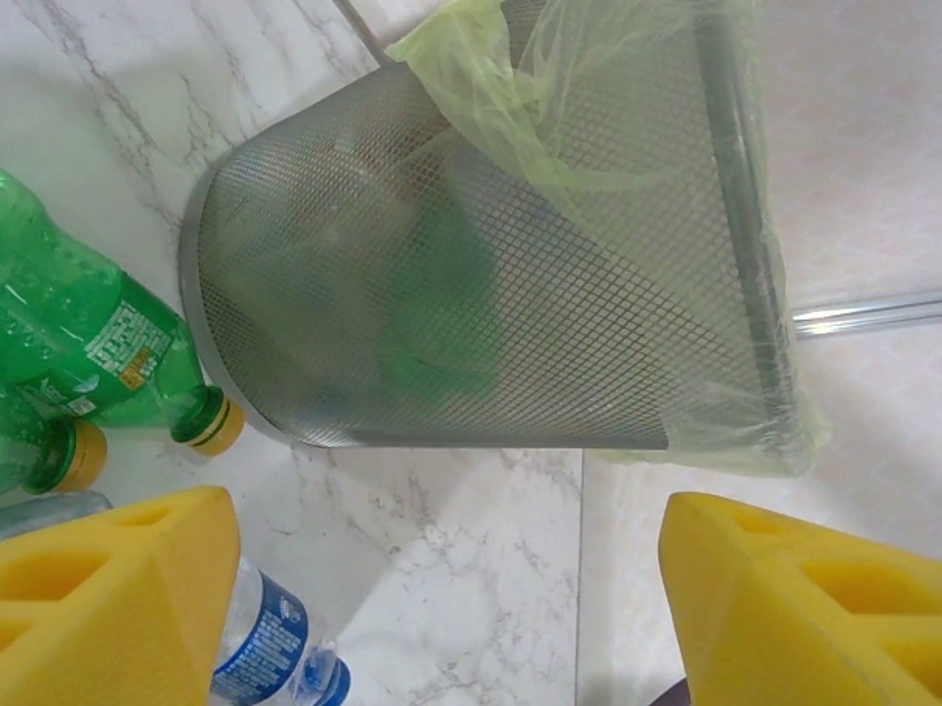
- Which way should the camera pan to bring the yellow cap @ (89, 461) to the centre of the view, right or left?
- left
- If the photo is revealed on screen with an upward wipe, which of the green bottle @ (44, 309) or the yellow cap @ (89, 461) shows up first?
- the yellow cap
